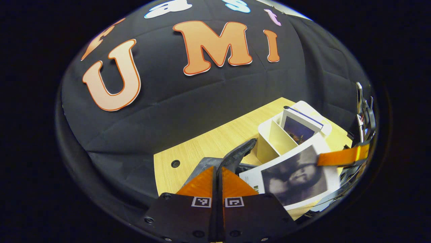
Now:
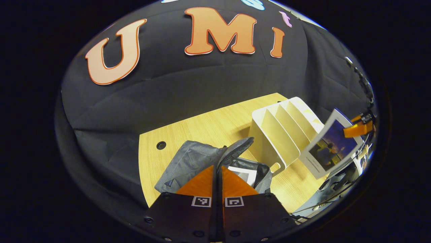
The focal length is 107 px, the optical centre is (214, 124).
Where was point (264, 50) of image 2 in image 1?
[261, 57]
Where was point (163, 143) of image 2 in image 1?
[177, 161]
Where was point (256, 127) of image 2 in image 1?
[263, 141]
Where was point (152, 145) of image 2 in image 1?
[167, 164]
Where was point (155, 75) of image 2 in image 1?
[159, 99]
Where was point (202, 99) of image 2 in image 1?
[210, 116]
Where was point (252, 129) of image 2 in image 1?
[259, 142]
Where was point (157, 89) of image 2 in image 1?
[164, 112]
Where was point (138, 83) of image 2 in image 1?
[144, 107]
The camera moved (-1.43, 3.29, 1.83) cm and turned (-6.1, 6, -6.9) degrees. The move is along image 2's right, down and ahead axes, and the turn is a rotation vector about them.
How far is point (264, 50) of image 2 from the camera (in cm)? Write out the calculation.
Match in image 1: (261, 57)
Lens distortion: too large to triangulate
Depth: about 44.7 cm
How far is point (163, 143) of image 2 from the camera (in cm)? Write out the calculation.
Match in image 1: (177, 161)
Lens distortion: too large to triangulate
Depth: about 51.9 cm
